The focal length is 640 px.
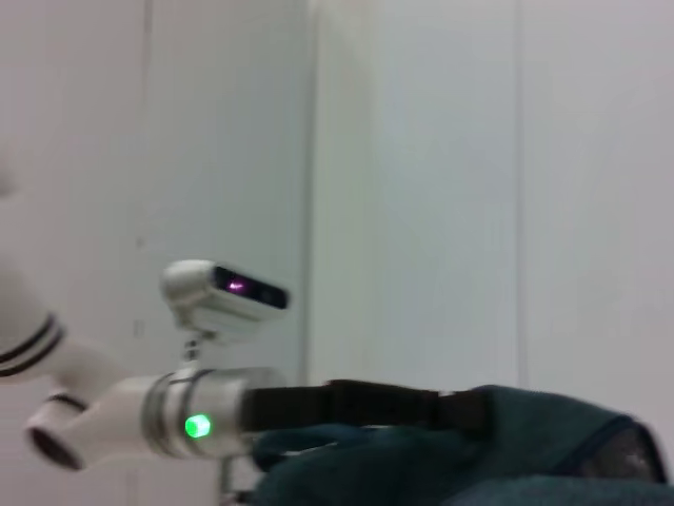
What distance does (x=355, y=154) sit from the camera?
4.040 ft

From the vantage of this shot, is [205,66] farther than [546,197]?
Yes

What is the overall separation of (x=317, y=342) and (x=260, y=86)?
24.16 inches

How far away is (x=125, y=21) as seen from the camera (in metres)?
1.426

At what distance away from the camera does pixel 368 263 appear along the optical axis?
112.2 centimetres

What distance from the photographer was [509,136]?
76.6 centimetres

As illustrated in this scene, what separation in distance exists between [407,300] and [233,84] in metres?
0.775

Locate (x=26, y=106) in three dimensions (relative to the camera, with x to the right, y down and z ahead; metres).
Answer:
(-0.673, -0.315, 1.366)

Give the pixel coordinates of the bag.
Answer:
(474,459)

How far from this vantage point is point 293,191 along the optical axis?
1.522 meters

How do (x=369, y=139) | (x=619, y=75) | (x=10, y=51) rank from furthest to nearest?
(x=10, y=51) > (x=369, y=139) > (x=619, y=75)

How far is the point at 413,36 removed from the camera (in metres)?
0.972

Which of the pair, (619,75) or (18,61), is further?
(18,61)

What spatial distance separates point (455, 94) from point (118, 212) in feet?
2.811

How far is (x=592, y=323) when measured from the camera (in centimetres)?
64.5

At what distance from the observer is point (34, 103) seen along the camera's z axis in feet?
4.494

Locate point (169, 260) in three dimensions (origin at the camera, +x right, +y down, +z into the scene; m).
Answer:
(-0.395, 0.012, 1.441)

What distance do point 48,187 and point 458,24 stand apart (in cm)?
95.1
